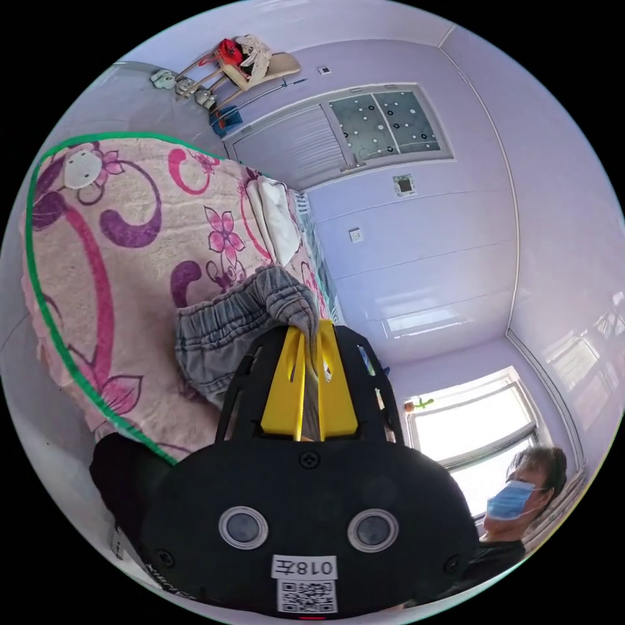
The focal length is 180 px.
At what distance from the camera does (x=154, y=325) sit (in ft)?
0.60

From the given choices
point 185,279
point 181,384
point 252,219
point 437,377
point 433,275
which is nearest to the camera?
point 181,384

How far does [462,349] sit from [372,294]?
1597mm

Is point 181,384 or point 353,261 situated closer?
point 181,384

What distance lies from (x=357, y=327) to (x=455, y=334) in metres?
1.32

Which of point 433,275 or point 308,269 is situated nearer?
point 308,269

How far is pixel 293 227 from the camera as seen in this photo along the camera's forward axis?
70.1 centimetres

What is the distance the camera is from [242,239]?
1.442 ft

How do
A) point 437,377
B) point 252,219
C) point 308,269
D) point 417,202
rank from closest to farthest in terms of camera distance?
point 252,219, point 308,269, point 417,202, point 437,377

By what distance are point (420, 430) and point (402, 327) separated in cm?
118.6

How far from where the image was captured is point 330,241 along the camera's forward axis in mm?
1621

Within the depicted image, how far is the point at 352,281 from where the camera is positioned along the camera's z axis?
1.79 m

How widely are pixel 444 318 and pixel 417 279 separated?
0.64 metres

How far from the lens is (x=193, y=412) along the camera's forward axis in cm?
21.5

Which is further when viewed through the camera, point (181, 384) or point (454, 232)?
point (454, 232)

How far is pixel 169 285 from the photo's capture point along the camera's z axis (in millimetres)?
213

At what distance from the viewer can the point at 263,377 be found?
8.0 cm

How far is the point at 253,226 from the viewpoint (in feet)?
1.64

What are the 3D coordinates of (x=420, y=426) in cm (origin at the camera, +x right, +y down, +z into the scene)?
(114.1, 117.0, 155.0)

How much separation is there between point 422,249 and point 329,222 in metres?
0.94

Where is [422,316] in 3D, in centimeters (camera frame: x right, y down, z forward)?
(123.7, -1.5, 187.1)

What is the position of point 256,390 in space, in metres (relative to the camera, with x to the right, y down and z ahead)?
(-0.025, 0.032, 0.073)

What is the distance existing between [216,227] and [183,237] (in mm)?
111
